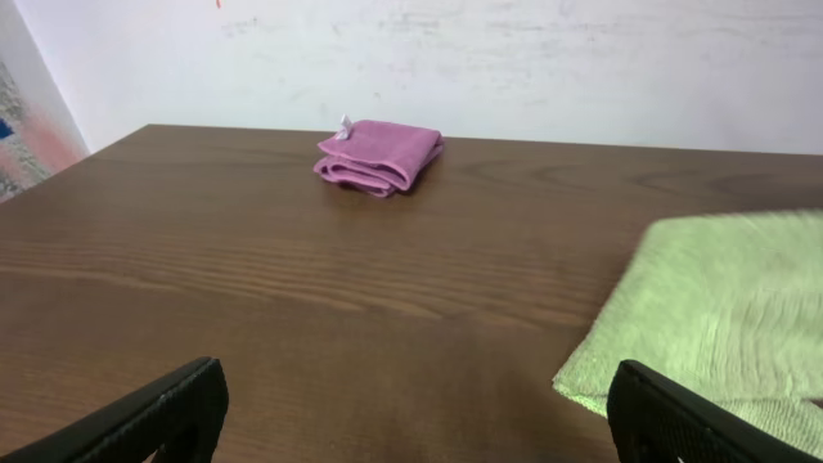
Prompt: In image coordinates, is the end effector's position right of the cloth at (376, 161)? Answer in JSON.
Response: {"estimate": true}

Prompt: Based on the image, should the gripper go right or left to steer clear of the white tag? Answer in JSON.
Response: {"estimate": "right"}

